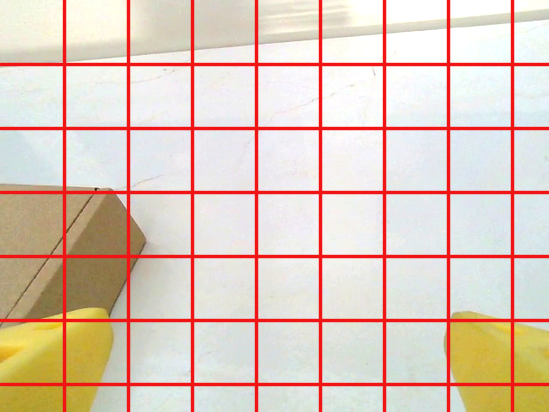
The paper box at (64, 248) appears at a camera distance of sixteen centimetres.
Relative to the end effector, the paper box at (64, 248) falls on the left.
